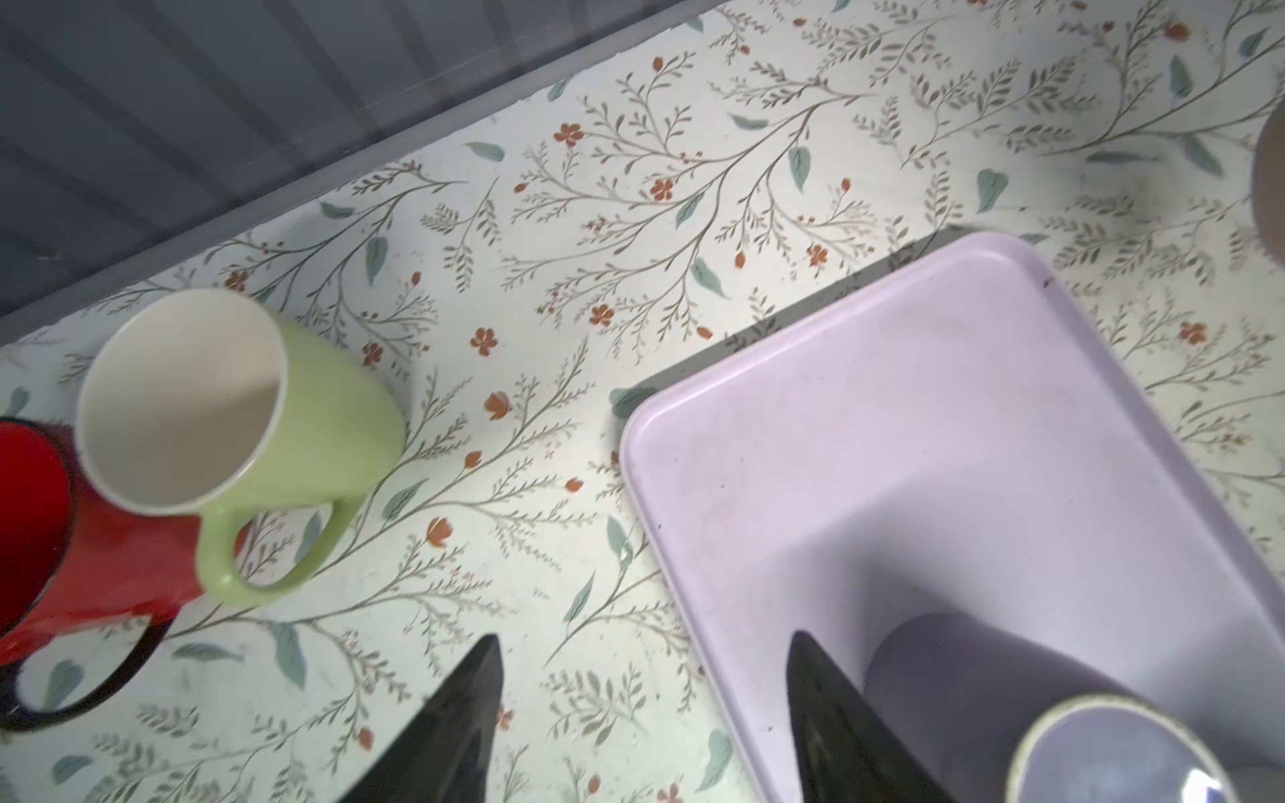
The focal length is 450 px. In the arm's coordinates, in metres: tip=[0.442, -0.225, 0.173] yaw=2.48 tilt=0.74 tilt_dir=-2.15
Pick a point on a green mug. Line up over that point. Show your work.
Green mug: pixel (229, 410)
Where the gripper would land: (661, 583)
Error right in the picture ≈ -0.209 m
Error up in the picture ≈ 0.081 m
Picture right, in the arm's axes = (cos(yaw), sin(yaw)) = (cos(2.48), sin(2.48)) = (-0.789, 0.614)
Picture up, in the arm's axes = (-sin(yaw), cos(yaw)) = (-0.614, -0.789)
Move = error right × picture right + error up × picture up = -0.209 × (-0.789, 0.614) + 0.081 × (-0.614, -0.789) = (0.115, -0.192) m
Target = tip + move = (0.442, -0.225) + (0.115, -0.192) = (0.557, -0.417) m
Distance to move = √(0.115² + (-0.192)²) = 0.224 m
Lined up before moving (within 0.02 m)? 0.224 ≥ 0.02, so no
